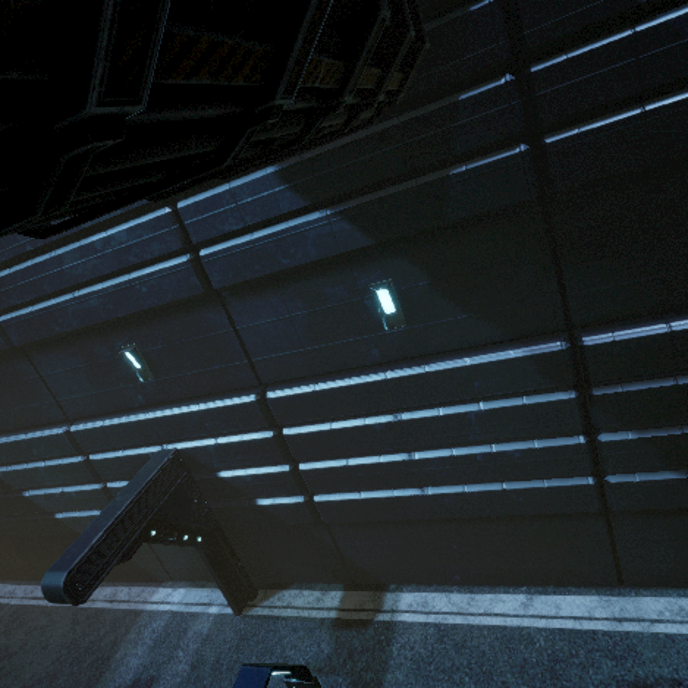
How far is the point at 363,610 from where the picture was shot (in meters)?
11.5

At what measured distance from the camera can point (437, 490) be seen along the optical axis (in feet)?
32.0

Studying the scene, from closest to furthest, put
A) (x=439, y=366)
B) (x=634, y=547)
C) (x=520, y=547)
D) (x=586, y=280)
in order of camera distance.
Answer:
(x=586, y=280) → (x=439, y=366) → (x=634, y=547) → (x=520, y=547)

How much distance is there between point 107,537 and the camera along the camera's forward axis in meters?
9.28

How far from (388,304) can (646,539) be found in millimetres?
6727

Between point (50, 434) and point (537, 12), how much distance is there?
13819 mm

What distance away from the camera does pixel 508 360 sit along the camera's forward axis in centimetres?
797

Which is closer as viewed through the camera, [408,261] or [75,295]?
[408,261]

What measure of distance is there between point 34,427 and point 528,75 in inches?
565

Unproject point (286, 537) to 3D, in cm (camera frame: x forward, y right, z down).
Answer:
(1208, -144, 486)

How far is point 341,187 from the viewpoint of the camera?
7.34m

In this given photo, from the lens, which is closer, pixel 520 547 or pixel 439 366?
pixel 439 366

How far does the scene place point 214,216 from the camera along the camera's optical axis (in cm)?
817

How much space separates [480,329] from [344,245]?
2737 millimetres

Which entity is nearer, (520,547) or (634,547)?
(634,547)

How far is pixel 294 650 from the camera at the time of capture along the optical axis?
11217 mm

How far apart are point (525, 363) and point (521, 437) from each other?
1.72m

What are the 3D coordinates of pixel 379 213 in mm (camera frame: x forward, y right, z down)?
(7379, 563, -2091)

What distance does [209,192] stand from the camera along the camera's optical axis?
805cm

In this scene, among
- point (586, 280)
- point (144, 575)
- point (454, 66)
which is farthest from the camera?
point (144, 575)

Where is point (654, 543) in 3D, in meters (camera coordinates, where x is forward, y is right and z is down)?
(9.15, 5.92, 3.77)

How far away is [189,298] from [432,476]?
236 inches

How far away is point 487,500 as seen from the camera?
31.2ft
